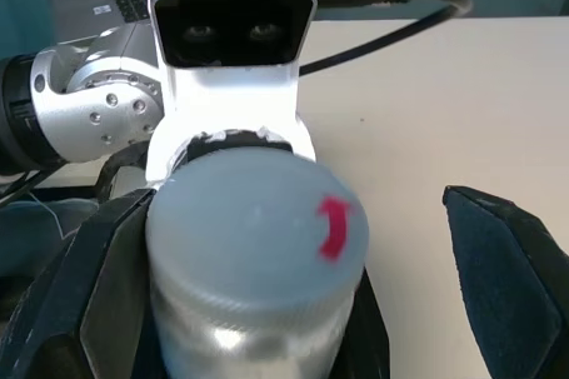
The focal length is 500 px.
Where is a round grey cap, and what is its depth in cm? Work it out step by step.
Location: (258, 233)
Endpoints: (146, 237), (368, 237)
Size in the image = 368 - 146 = 222 px
Physical size ≈ 4.9 cm
Depth = focal length · physical size / size in the image = 500 · 4.9 / 222 = 11.0 cm
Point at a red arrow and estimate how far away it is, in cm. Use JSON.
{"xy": [329, 250], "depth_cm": 10.5}
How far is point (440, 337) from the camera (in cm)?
30.7
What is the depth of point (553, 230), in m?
0.371
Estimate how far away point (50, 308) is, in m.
0.079
